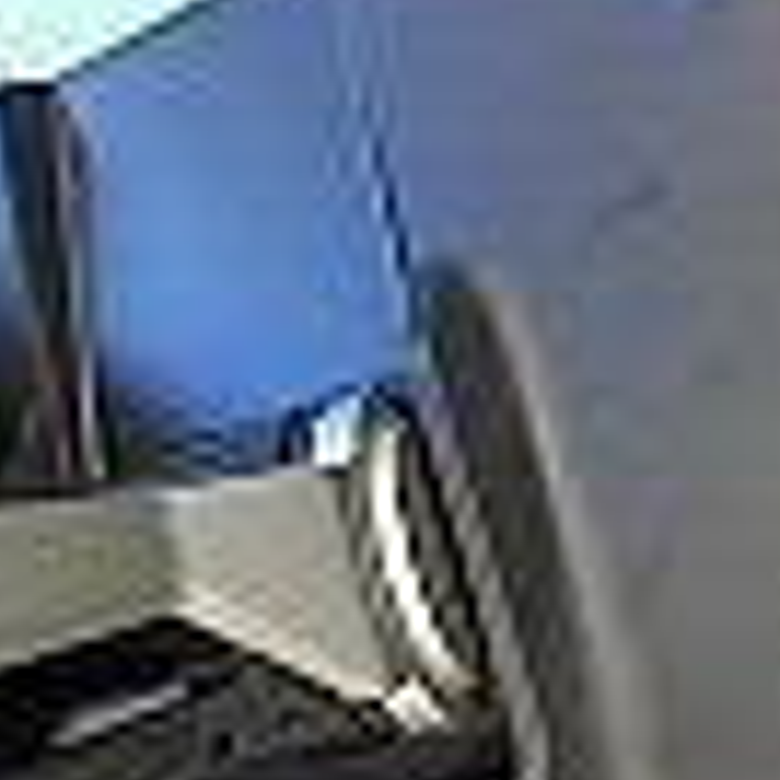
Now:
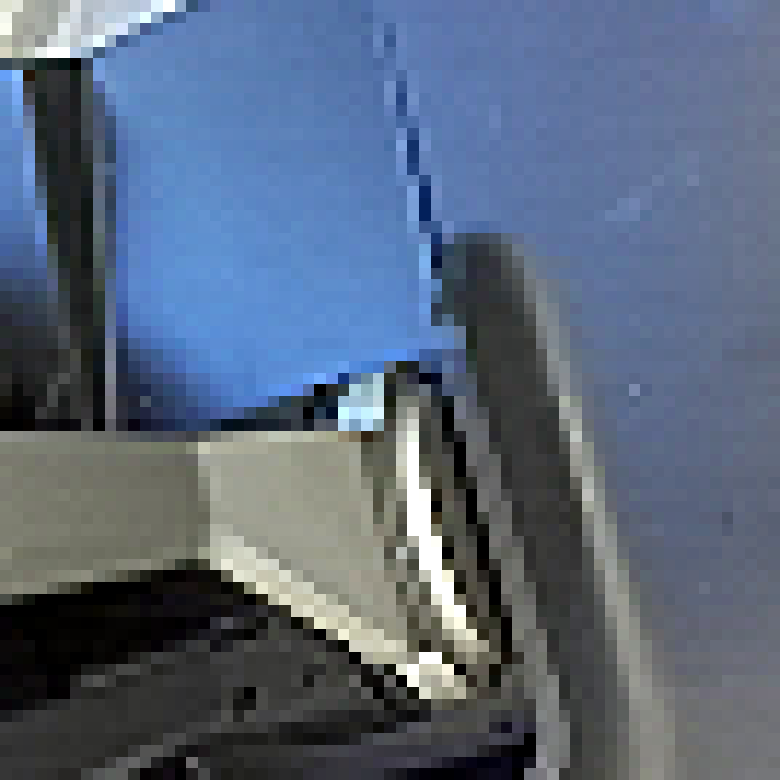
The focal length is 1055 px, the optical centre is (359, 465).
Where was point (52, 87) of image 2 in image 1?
[18, 111]
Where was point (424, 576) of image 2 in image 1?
[401, 610]
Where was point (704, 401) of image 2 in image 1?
[674, 420]
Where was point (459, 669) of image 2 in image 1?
[436, 697]
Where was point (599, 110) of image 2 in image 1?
[562, 129]
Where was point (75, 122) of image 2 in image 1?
[42, 146]
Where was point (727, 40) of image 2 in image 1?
[687, 55]
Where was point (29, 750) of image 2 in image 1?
out of view
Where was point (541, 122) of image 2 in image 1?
[504, 141]
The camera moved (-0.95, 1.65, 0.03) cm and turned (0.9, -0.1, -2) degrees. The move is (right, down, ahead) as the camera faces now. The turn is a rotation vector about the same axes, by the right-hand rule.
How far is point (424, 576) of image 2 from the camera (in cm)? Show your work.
Match in image 1: (401, 610)
Lens distortion: small
With the camera's turn undone = (401, 610) rotated by (-0.9, 0.1, 2) degrees = (398, 628)
Parallax in y = 628 - 576 = 52 px
Pixels from centre = 628 - 465 = 163 px
Depth = (focal length * move down - pixels from centre * move ahead) / parallax = (1055 * 1.65 - 163 * 0.03) / 52 = (1740.75 - 4.89) / 52 = 1735.86 / 52 = 33.4 cm
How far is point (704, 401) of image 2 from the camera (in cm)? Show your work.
Match in image 1: (674, 420)
Lens distortion: small
With the camera's turn undone = (674, 420) rotated by (-0.9, 0.1, 2) degrees = (677, 448)
Parallax in y = 448 - 401 = 47 px
Pixels from centre = 448 - 465 = -17 px
Depth = (focal length * move down - pixels from centre * move ahead) / parallax = (1055 * 1.65 - (-17) * 0.03) / 47 = (1740.75 - (-0.51)) / 47 = 1741.26 / 47 = 37.0 cm
